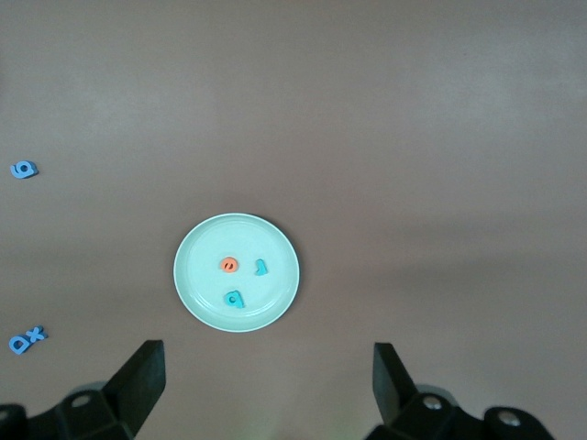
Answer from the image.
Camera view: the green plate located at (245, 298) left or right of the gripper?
Left
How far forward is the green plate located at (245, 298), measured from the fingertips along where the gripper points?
About 41.7 centimetres
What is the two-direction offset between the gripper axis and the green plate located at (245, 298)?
Left 6.9 centimetres; down 11.7 centimetres
